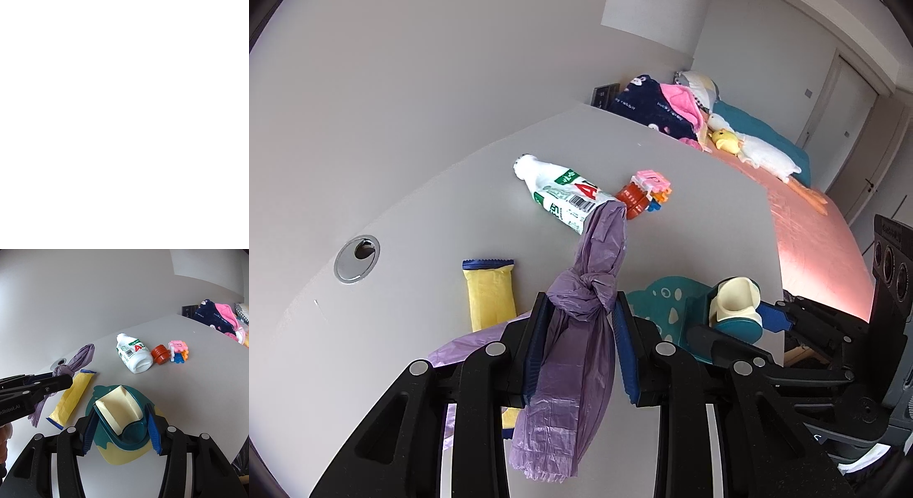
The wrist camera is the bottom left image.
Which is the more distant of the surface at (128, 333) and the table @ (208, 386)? Farther: the surface at (128, 333)
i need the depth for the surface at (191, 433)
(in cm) Somewhere near 13.9 centimetres.
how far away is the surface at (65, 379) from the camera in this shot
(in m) Its depth is about 0.130 metres.
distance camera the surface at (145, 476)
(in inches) Somewhere near 4.4 inches.
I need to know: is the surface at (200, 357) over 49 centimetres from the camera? nope
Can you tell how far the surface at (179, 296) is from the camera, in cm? Approximately 45.5 centimetres.
